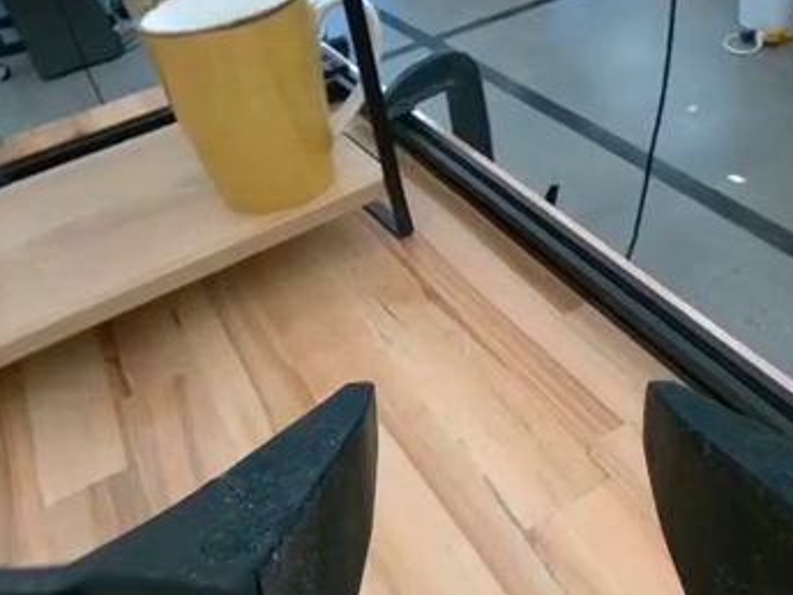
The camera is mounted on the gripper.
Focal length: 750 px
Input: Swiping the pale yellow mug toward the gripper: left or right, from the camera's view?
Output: right
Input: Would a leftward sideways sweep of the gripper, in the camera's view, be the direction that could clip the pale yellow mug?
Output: yes
